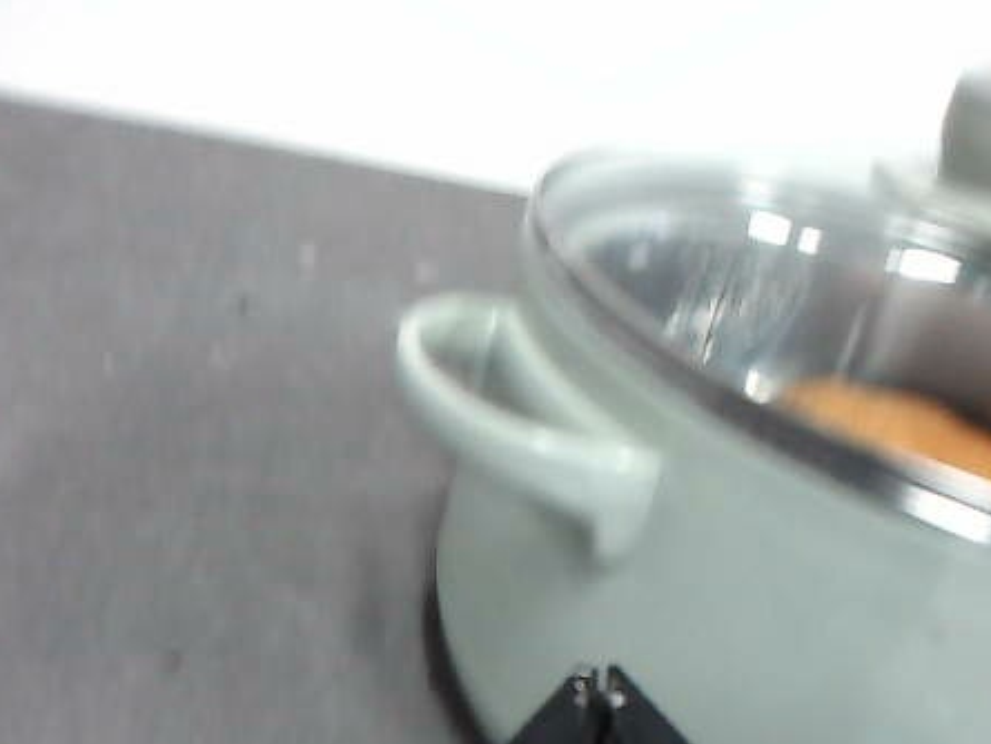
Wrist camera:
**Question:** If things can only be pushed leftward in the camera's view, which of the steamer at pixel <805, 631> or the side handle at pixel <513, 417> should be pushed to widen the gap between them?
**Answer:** the side handle

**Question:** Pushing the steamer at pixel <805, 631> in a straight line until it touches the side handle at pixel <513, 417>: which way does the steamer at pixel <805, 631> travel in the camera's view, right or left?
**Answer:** left

